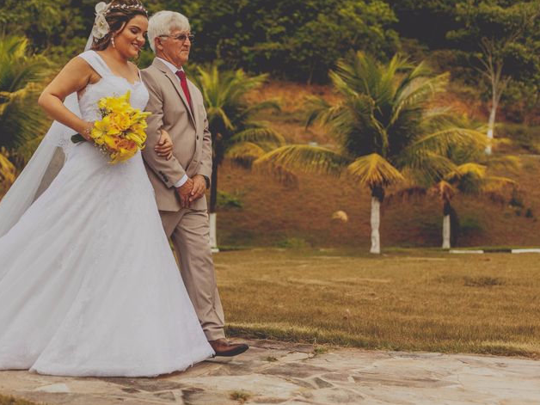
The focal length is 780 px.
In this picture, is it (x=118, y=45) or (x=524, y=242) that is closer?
(x=118, y=45)

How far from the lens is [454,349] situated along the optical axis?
569 cm

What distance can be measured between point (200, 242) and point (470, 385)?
1.90m

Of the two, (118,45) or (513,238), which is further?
(513,238)

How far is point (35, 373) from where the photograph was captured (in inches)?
173

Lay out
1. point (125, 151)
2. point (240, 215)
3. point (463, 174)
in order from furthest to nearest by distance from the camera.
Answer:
point (240, 215)
point (463, 174)
point (125, 151)

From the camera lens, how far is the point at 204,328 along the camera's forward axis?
5037 mm

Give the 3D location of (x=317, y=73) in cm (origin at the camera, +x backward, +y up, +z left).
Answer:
(-4218, 696, -257)

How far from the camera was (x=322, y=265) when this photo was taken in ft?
58.9

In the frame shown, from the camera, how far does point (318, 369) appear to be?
4816 mm

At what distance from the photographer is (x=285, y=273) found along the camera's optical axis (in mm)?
15195

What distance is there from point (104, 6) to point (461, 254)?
61.6 ft

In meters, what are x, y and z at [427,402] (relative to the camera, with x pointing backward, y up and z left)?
(-3.99, -1.02, -0.80)

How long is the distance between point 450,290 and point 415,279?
222 centimetres

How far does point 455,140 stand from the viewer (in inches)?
891

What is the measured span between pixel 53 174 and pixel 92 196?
0.48 m

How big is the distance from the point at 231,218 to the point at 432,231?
7627 millimetres

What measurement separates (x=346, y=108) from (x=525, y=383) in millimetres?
19373

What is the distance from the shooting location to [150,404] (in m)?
3.82

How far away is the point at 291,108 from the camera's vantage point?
40151 mm

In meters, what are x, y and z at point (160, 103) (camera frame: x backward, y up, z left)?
(-5.02, 0.64, 0.70)

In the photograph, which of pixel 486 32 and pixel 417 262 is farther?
pixel 486 32

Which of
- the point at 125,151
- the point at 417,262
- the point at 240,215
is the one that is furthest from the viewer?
the point at 240,215
